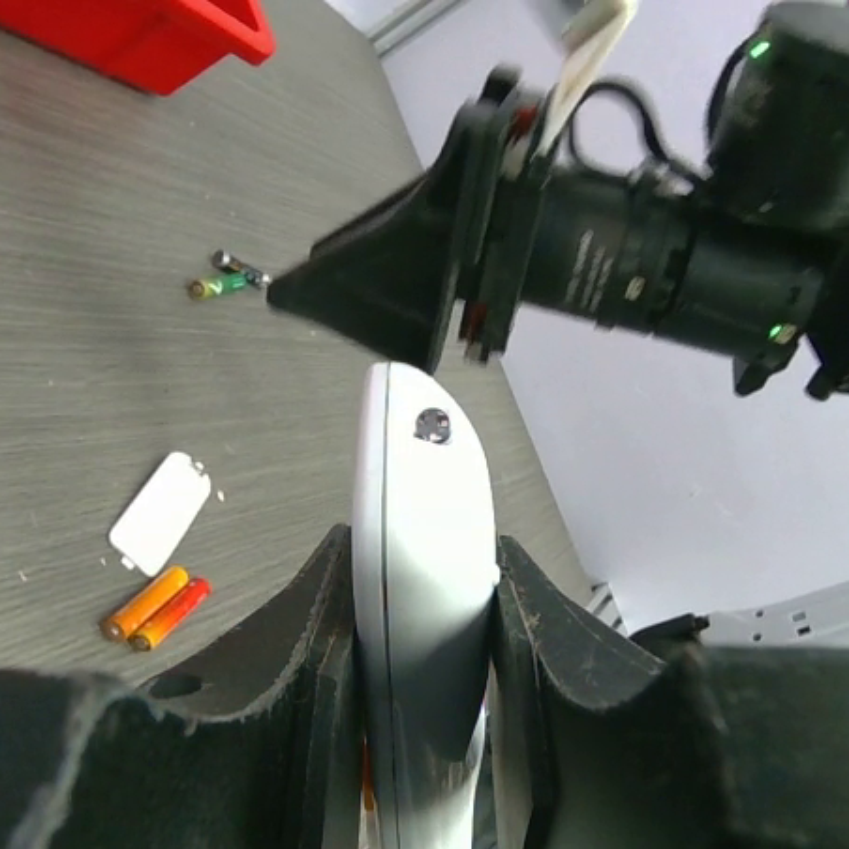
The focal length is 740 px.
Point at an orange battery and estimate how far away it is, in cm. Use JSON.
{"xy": [126, 620], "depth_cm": 28.5}
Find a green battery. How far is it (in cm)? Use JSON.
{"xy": [218, 286], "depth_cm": 41.5}
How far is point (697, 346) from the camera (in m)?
0.285
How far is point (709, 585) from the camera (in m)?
0.809
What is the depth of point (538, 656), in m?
0.081
